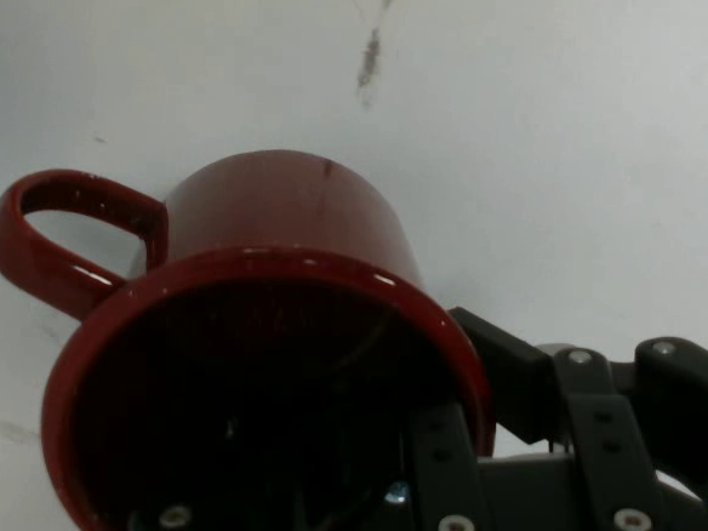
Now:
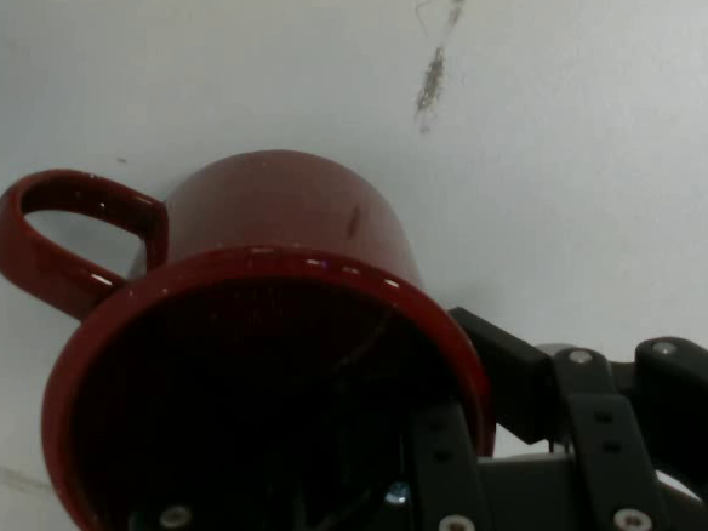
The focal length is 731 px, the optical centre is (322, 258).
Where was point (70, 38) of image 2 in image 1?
[50, 32]
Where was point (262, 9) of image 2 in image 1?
[217, 0]
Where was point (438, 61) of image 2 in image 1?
[375, 41]
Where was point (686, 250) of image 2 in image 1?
[605, 205]
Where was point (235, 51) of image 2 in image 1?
[195, 39]
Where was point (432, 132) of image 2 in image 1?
[372, 106]
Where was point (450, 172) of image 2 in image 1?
[390, 142]
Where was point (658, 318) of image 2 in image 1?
[582, 268]
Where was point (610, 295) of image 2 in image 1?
[538, 249]
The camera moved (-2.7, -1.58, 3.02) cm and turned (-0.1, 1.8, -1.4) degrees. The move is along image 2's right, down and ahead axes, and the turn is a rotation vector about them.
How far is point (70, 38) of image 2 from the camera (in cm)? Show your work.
Match in image 1: (50, 32)
Lens distortion: small
Corrected for the turn = (50, 32) rotated by (0.1, -1.8, 1.4) degrees = (29, 21)
Shift in x = 29 - 70 = -41 px
Pixels from centre = 29 - 322 = -293 px
Depth = (focal length * move right - pixels from centre * move ahead) / shift = (731 * (-2.7) - (-293) * 3.02) / (-41) = (-1973.7 - (-884.86)) / (-41) = -1088.84 / (-41) = 26.6 cm
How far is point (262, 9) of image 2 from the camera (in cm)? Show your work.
Match in image 1: (217, 0)
Lens distortion: small
Corrected for the turn = (217, 0) rotated by (0.1, -1.8, 1.4) degrees = (200, -5)
Shift in x = 200 - 262 = -62 px
Pixels from centre = 200 - 322 = -122 px
Depth = (focal length * move right - pixels from centre * move ahead) / shift = (731 * (-2.7) - (-122) * 3.02) / (-62) = (-1973.7 - (-368.44)) / (-62) = -1605.26 / (-62) = 25.9 cm
